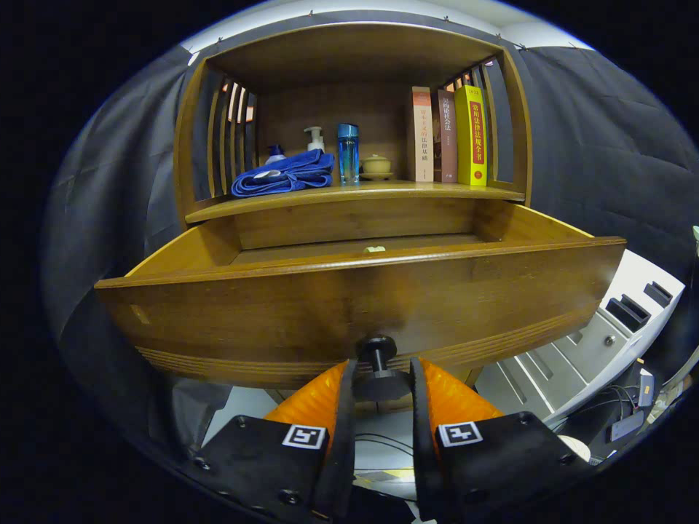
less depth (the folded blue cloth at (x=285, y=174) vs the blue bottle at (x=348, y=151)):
The folded blue cloth.
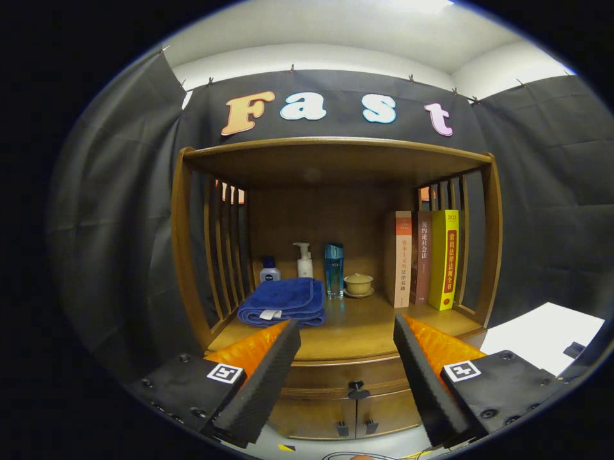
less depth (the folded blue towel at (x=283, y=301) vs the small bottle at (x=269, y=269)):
The folded blue towel.
